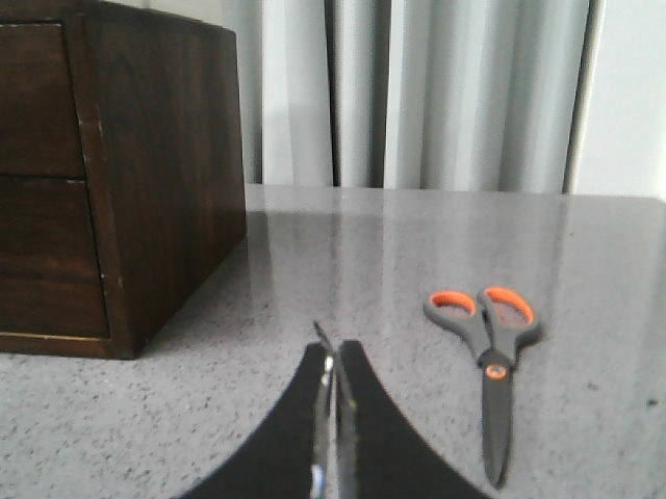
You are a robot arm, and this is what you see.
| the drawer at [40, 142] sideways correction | Left 6.1 in |
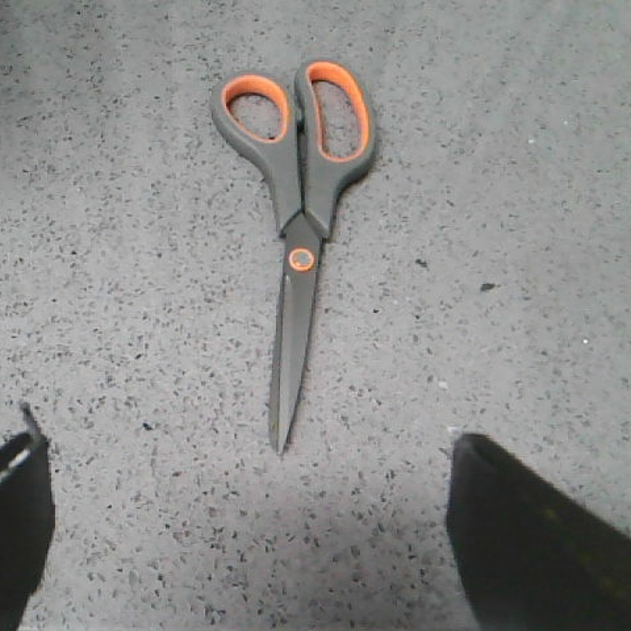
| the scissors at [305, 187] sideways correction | Right 0.9 in |
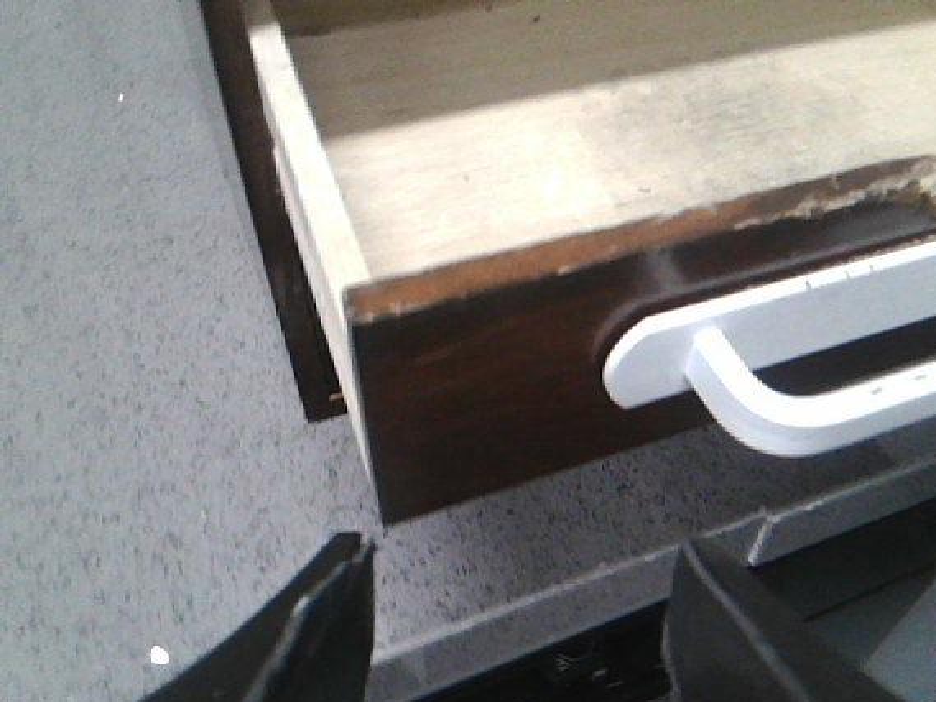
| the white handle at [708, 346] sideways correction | Right 1.7 in |
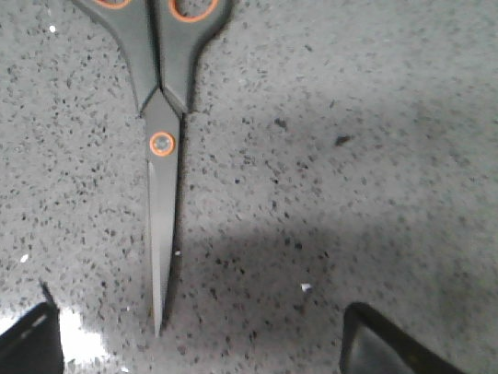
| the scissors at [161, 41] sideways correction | Left 0.8 in |
